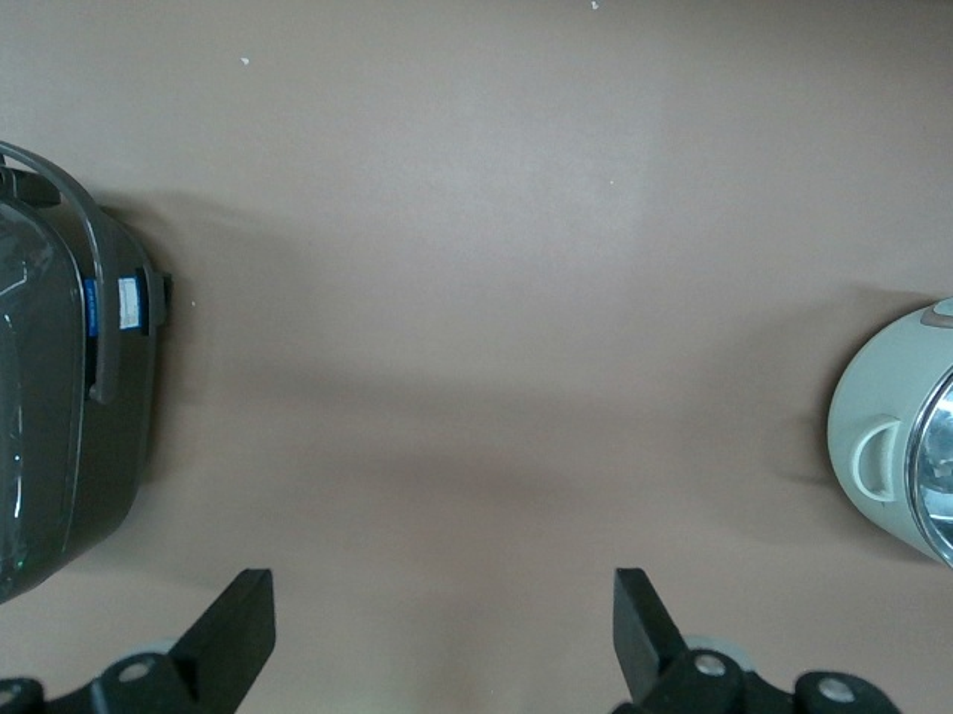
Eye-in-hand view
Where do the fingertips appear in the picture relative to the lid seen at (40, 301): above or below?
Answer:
below
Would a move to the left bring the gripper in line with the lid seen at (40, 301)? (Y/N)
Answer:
Y
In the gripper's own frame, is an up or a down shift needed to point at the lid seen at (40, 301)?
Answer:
up
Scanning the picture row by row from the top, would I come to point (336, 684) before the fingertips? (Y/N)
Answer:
N
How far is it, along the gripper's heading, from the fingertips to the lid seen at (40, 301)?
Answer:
about 27.5 centimeters
